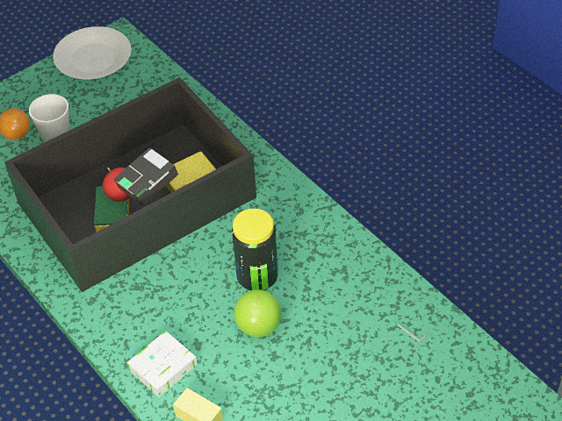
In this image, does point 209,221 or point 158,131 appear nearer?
point 209,221

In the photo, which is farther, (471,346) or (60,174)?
(60,174)

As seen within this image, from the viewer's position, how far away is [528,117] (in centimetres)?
331.1

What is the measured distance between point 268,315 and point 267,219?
16.3 cm

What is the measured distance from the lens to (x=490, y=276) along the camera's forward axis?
9.651 feet

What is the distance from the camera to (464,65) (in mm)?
3466

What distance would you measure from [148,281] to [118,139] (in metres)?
0.325

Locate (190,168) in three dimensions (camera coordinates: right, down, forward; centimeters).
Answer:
(-17.3, -8.0, 213.4)

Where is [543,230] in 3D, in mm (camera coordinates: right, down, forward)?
(716, 54, 3036)

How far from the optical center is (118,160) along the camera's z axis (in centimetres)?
220.6

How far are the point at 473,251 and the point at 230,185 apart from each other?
1.130m

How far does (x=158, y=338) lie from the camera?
1904 mm

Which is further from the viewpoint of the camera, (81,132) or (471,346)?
(81,132)

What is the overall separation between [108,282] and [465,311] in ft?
3.848

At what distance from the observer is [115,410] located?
8.919 feet

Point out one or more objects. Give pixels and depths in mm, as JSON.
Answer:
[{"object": "box", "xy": [146, 176], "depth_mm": 2017}, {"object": "block", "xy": [196, 408], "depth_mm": 1802}]

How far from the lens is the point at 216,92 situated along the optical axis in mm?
3423

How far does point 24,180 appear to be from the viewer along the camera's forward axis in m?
2.022
